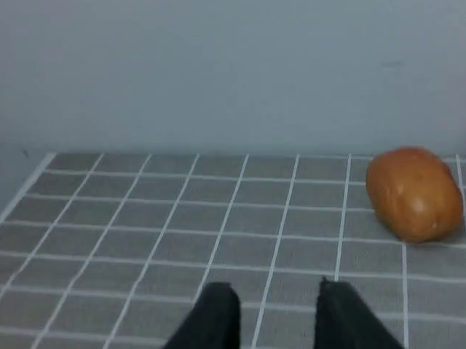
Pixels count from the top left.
> distance camera the potato at (414, 194)
Use millimeters. Just the number.
467
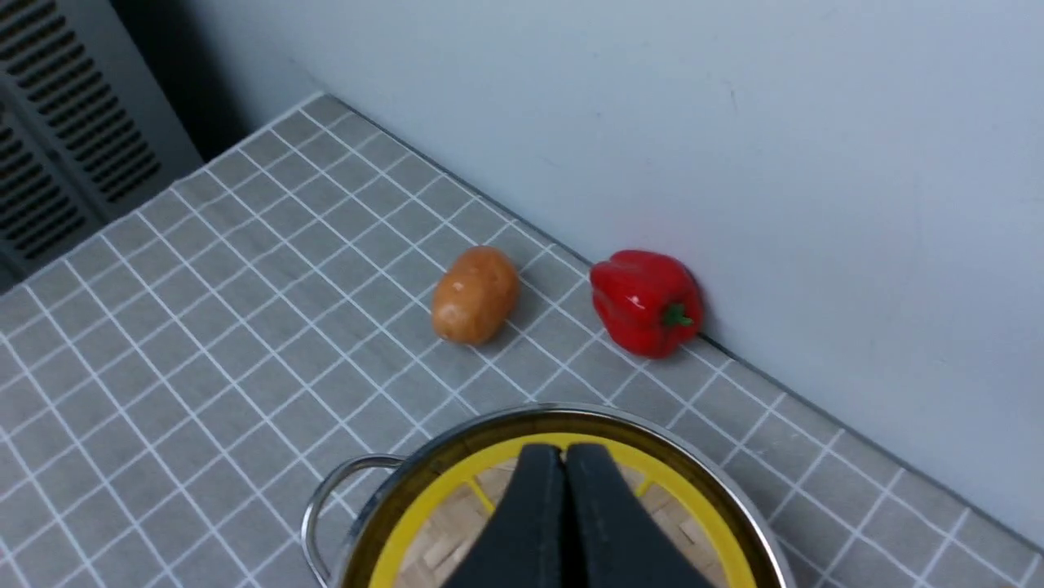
> distance camera the potato at (476, 291)
Use millimeters. Just the number.
596
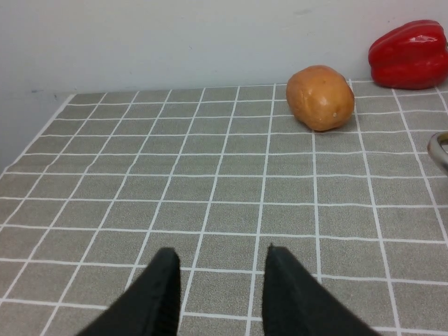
> distance camera the potato at (319, 96)
Use millimeters. Just the number.
429
